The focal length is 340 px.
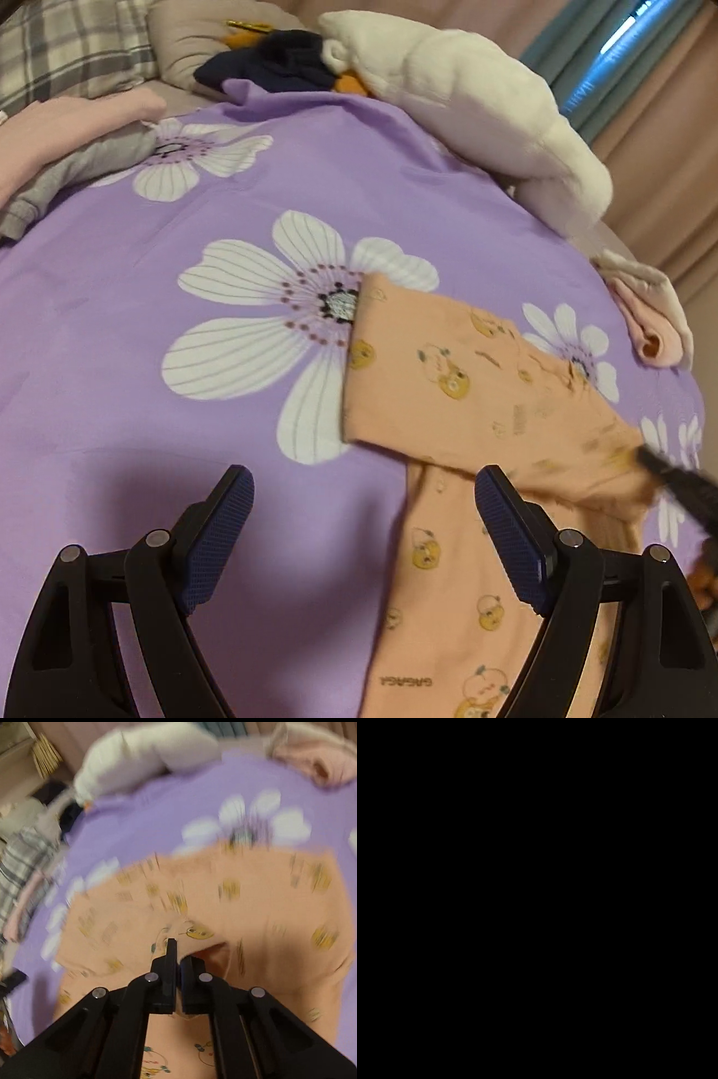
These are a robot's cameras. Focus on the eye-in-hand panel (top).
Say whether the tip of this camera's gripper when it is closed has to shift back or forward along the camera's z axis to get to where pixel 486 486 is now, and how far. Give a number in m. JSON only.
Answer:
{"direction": "back", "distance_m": 0.027}

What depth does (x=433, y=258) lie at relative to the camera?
36.3cm

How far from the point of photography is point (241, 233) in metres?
0.257

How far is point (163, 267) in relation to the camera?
204 mm

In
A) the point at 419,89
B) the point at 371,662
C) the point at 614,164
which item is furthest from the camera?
the point at 614,164

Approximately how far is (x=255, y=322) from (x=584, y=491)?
0.293 m

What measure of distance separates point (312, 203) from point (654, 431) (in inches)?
24.74

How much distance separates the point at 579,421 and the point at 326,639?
0.324 m

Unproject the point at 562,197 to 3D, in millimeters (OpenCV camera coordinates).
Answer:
(294, -243, 392)

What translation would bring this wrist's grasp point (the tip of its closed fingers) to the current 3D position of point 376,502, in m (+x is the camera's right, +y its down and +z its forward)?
(0.007, 0.038, 0.049)

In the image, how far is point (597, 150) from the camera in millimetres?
810

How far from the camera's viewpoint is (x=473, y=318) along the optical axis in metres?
0.316

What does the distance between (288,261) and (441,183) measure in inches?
11.63

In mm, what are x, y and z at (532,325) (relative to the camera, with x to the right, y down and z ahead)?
(220, -46, 391)

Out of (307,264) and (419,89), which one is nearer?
(307,264)

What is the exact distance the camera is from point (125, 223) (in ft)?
0.686

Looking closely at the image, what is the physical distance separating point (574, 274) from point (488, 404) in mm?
391

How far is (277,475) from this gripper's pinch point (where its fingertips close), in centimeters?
6.0

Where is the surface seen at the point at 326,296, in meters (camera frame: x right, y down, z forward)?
(-0.025, -0.048, 0.258)

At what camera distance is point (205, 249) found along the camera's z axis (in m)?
0.230

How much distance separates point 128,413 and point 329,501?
116 millimetres

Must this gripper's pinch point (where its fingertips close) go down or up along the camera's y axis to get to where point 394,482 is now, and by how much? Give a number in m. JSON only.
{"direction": "down", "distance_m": 0.030}

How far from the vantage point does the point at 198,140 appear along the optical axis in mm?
314

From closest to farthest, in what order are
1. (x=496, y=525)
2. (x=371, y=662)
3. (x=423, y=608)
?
(x=496, y=525)
(x=371, y=662)
(x=423, y=608)

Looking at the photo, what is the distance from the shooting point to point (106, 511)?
0.371 ft

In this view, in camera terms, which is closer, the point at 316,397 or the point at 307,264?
the point at 316,397

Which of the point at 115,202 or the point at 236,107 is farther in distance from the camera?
the point at 236,107
